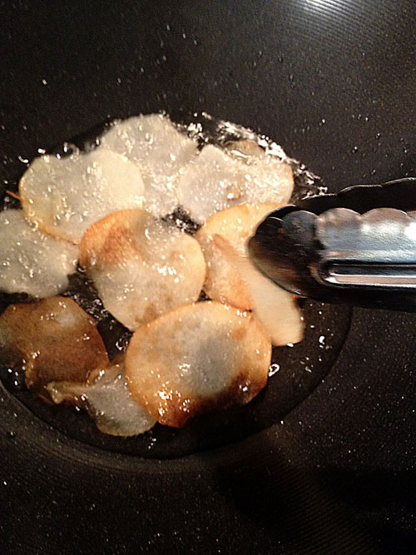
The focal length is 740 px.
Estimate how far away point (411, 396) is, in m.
0.304
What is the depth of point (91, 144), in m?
0.313
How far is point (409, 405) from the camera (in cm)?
30.4
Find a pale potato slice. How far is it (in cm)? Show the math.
Location: (197, 361)
Edges: (127, 383), (269, 339)
Size in the image = √((269 - 127)² + (383 - 339)²) = 149 px
Real size ≈ 5.7 cm
Depth = focal length · real size / size in the image = 740 · 5.7 / 149 = 28.3 cm
